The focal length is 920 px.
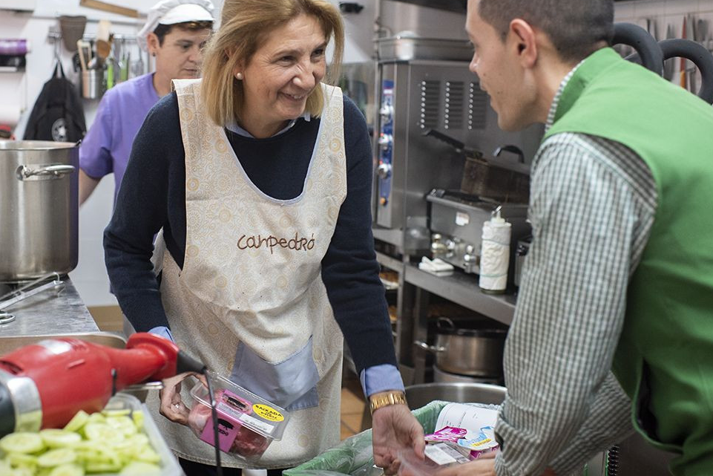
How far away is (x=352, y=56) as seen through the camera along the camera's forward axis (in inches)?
237

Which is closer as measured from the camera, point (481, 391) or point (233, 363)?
point (233, 363)

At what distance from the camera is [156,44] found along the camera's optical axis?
314 centimetres

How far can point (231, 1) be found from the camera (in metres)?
1.82

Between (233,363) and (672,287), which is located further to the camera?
(233,363)

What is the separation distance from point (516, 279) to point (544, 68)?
2.46 meters

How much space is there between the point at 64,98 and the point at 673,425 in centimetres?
451

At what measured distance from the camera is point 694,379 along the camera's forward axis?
129 centimetres

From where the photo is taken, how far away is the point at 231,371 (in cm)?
197

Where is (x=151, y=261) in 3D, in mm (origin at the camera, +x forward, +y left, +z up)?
(1998, 449, -52)

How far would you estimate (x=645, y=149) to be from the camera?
4.03 ft

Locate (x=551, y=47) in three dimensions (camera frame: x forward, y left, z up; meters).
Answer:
(1.44, -0.30, 0.30)

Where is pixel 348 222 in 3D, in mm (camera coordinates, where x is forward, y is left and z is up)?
(1995, 18, 34)

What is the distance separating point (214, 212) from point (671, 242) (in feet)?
3.12

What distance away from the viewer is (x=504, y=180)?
13.7 feet

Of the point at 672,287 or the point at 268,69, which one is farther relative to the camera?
the point at 268,69

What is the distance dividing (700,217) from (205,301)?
1030mm

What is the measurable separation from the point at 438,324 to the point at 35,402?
346 centimetres

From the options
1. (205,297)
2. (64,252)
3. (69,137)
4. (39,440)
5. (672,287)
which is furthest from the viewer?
(69,137)

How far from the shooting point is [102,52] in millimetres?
5287

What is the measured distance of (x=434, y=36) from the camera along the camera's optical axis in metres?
5.64

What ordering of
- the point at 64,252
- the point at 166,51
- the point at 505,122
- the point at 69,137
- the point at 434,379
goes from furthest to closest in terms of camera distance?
the point at 69,137 > the point at 434,379 > the point at 166,51 > the point at 64,252 > the point at 505,122

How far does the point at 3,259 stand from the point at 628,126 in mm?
1567
